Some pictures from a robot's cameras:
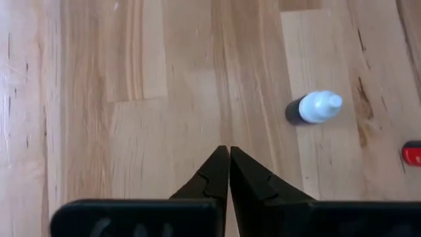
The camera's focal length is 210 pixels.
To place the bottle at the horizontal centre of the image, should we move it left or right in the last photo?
left
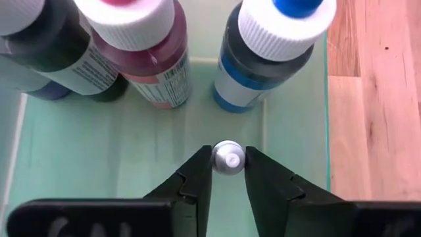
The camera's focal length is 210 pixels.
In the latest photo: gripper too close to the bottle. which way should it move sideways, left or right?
right
